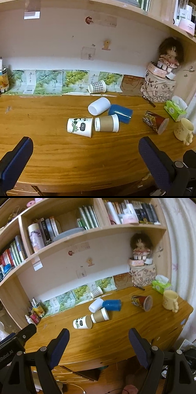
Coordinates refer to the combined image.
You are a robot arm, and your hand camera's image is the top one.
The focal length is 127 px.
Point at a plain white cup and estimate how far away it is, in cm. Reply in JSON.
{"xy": [99, 106], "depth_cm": 53.1}
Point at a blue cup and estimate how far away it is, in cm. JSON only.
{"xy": [120, 113], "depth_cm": 51.1}
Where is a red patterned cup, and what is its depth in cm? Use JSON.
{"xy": [155, 121], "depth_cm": 47.9}
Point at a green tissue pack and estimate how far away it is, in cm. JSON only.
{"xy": [175, 109], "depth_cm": 57.6}
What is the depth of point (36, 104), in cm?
56.1
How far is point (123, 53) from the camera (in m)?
0.65
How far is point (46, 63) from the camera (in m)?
0.63
